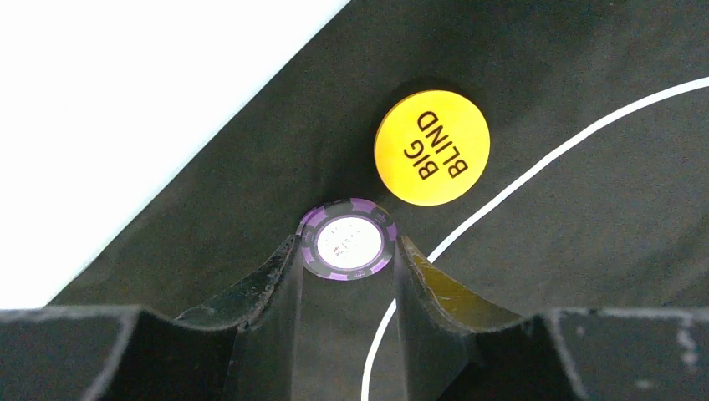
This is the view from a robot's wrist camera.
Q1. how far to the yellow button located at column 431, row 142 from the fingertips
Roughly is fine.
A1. 5 centimetres

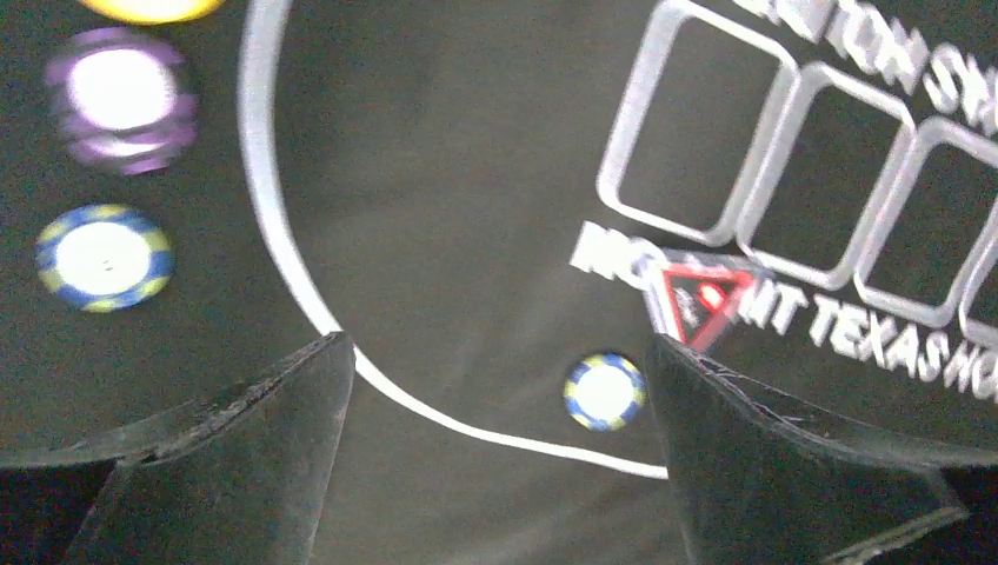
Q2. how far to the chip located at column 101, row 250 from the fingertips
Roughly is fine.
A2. 16 centimetres

